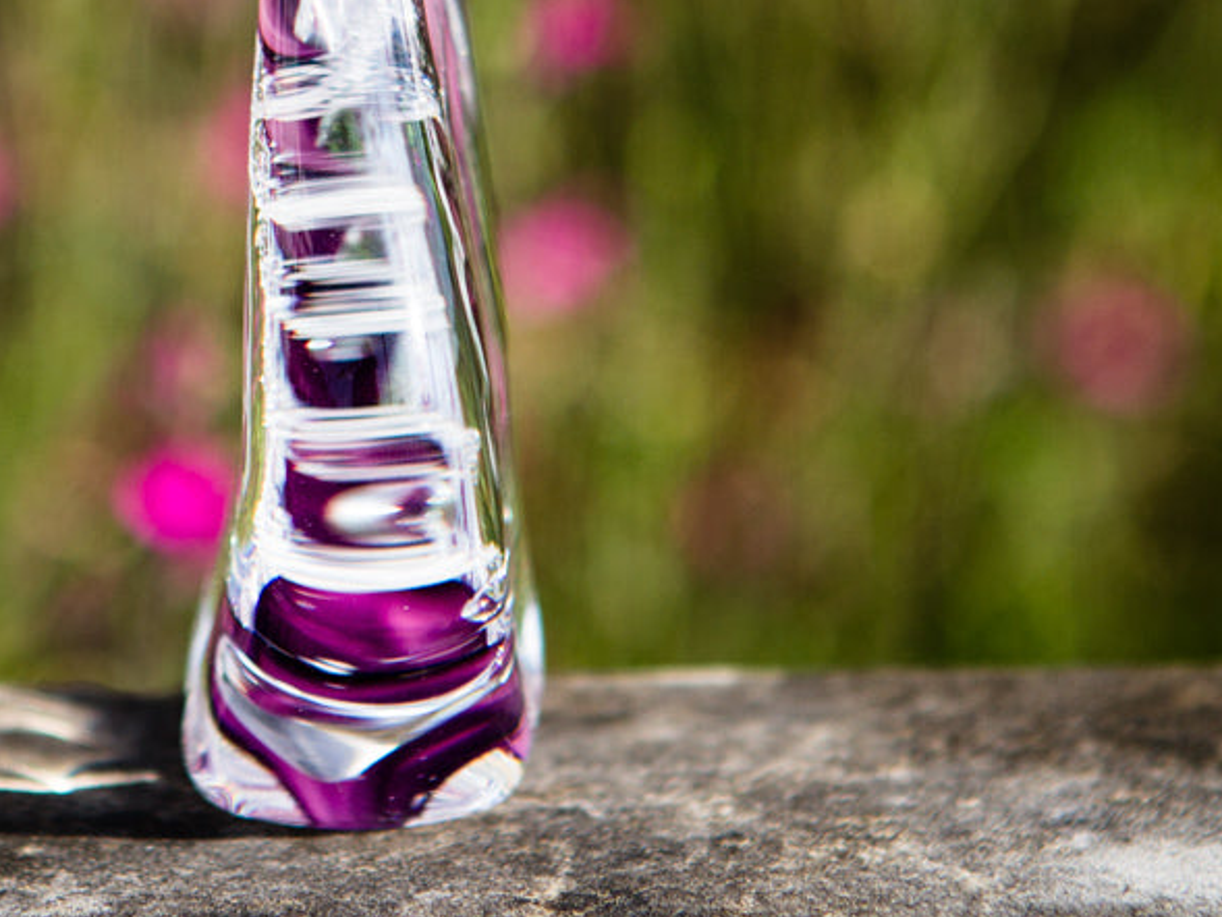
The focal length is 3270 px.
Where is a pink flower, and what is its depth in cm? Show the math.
Location: (1115, 343)
Opposite edges: (1046, 306), (1179, 376)
Apparent size = √((1179 − 1046)² + (376 − 306)²) = 150 px
Physical size ≈ 2.4 cm
Distance from the camera = focal length × physical size ÷ apparent size = 3270 × 2.4 ÷ 150 = 52.3 cm
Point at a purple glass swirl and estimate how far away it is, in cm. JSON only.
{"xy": [364, 272], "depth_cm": 31.7}
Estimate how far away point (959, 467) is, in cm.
50.8
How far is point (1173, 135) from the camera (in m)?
0.56
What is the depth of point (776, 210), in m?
0.53
